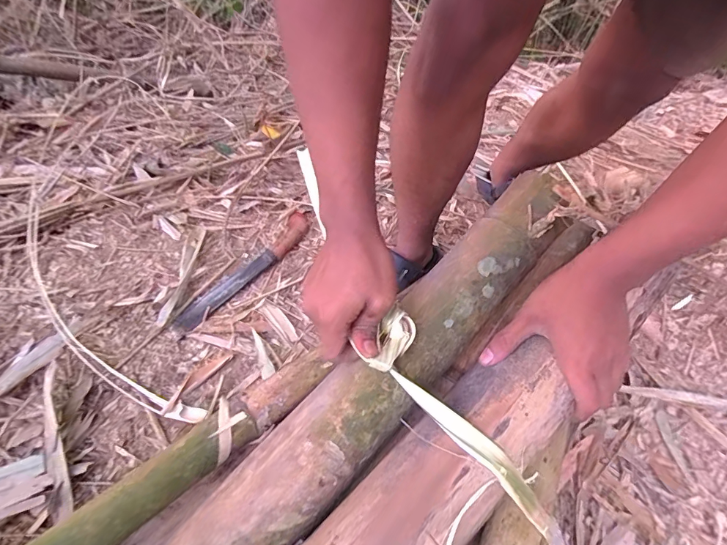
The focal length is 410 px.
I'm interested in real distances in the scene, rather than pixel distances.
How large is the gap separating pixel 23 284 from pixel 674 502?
1077 mm

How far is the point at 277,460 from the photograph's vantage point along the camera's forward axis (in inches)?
13.28

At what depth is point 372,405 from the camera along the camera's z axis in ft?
1.18

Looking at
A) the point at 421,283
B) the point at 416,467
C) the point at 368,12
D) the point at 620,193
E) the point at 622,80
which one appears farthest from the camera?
the point at 620,193

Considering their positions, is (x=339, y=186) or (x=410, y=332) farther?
(x=410, y=332)

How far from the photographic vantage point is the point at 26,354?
609mm

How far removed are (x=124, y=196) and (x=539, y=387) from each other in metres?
0.87

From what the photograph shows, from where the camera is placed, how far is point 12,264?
0.73m

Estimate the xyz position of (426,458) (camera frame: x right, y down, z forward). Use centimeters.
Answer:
(5.0, 14.9, 32.8)

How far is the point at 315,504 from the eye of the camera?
33.3 cm

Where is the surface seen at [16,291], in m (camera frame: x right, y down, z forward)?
(-0.595, 0.032, 0.700)

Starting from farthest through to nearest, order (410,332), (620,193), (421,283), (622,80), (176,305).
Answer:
(620,193)
(176,305)
(622,80)
(421,283)
(410,332)

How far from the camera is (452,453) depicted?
325 millimetres

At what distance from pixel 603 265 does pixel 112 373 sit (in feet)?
2.17

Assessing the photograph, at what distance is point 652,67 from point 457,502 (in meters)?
0.49

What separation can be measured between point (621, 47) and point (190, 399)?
2.407 feet

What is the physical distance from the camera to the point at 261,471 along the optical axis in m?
0.33

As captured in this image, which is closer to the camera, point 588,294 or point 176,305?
point 588,294

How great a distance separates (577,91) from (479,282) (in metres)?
0.36

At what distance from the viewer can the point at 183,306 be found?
694 millimetres

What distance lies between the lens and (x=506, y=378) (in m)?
0.37

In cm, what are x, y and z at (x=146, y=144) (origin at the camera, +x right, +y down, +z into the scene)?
(-56.2, -33.2, 105.9)

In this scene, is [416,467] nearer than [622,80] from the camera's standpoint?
Yes
